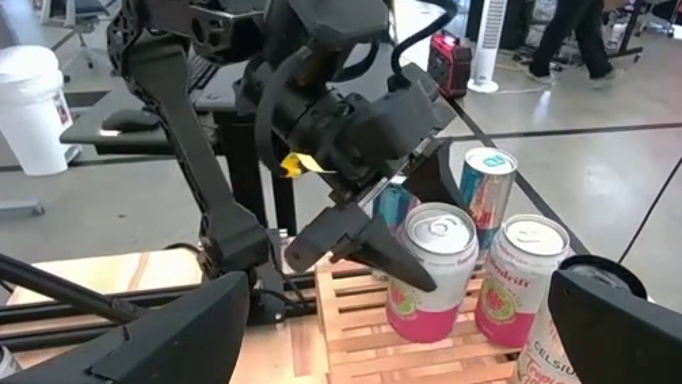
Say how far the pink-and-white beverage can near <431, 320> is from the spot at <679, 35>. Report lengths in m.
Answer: About 6.276 meters
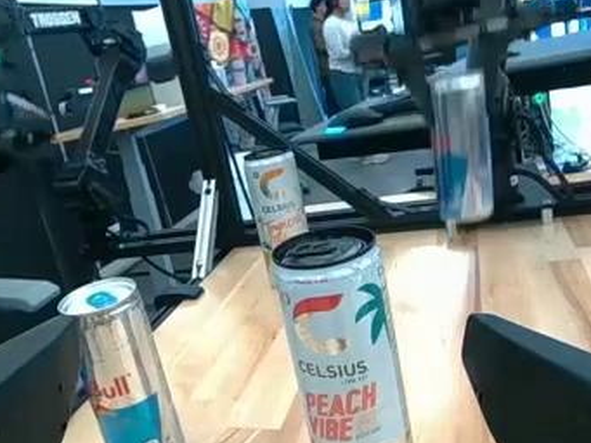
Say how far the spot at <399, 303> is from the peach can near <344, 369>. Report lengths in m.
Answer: About 0.290 meters
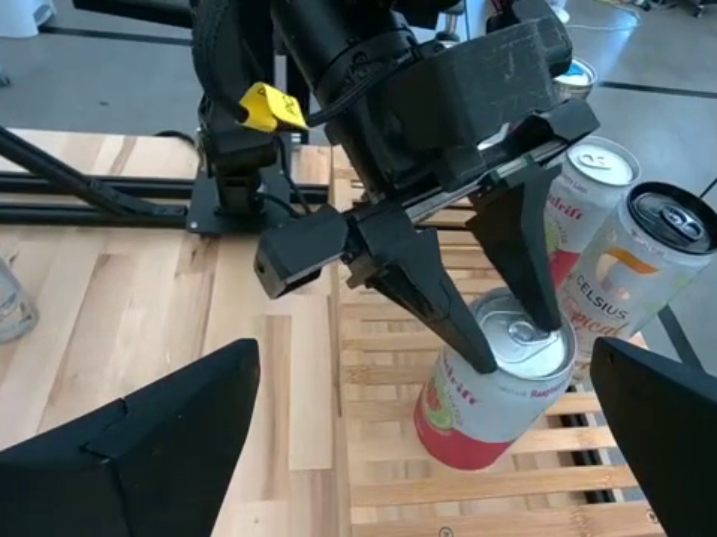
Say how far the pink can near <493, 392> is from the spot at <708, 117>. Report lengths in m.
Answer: About 3.254 meters
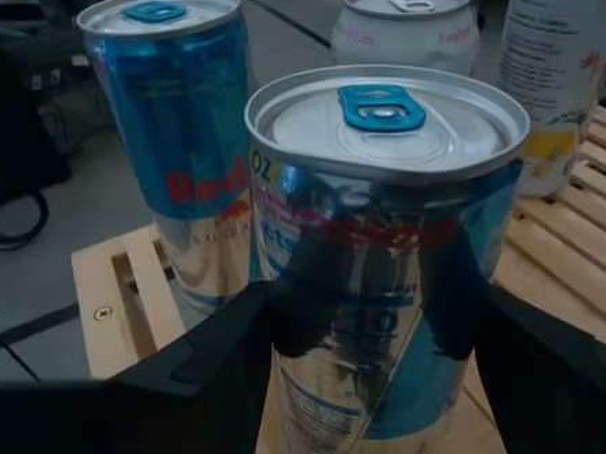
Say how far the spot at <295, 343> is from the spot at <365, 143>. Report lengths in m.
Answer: About 0.043 meters
